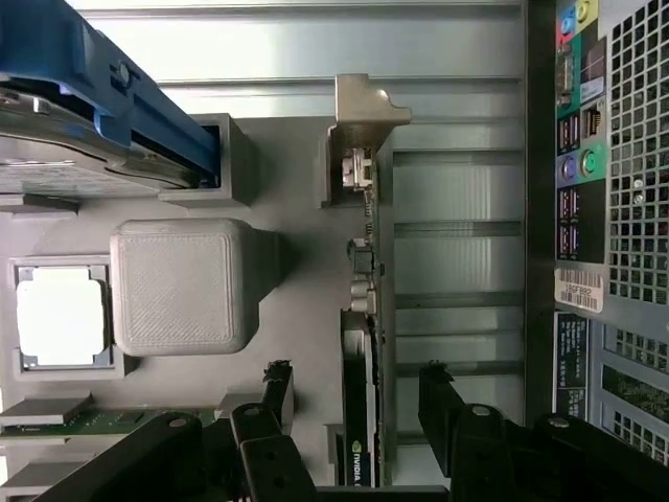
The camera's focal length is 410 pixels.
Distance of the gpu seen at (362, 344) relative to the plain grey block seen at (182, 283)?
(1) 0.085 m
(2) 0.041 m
1
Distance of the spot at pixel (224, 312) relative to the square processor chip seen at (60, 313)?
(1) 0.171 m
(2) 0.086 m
1
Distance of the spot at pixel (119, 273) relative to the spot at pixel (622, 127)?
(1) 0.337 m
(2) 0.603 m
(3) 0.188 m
3
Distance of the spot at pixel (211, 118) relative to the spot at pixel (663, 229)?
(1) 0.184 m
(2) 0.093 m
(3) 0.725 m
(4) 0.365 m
1
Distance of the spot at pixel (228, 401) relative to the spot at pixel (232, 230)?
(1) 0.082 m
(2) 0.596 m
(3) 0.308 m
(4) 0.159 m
4
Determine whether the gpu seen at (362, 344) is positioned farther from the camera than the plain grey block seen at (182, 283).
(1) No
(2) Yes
2
